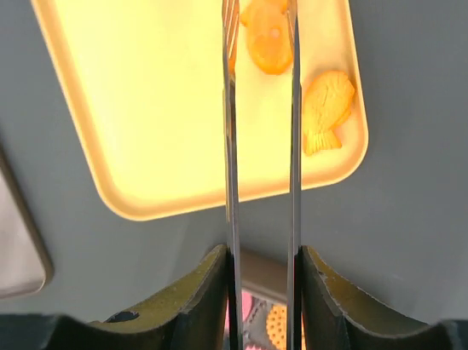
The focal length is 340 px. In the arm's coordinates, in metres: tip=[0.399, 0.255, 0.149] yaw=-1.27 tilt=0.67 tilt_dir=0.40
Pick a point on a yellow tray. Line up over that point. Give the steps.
Yellow tray: at (137, 64)
Spot straight below the gripper: (278, 198)
Error right in the picture ≈ -0.110 m
Error up in the picture ≈ 0.105 m
Picture right, in the arm's axes = (cos(yaw), sin(yaw)) = (cos(-1.27), sin(-1.27)) = (0.296, -0.955)
Picture up, in the arm's axes = (-sin(yaw), cos(yaw)) = (0.955, 0.296)
Move = error right * picture right + error up * picture up = -0.110 * (0.296, -0.955) + 0.105 * (0.955, 0.296) = (0.068, 0.136) m
Goal = tip + move = (0.399, 0.255) + (0.068, 0.136) = (0.467, 0.391) m
Distance to move = sqrt(0.068^2 + 0.136^2) = 0.152 m
Lined up before the move (within 0.02 m)? 0.152 >= 0.02, so no
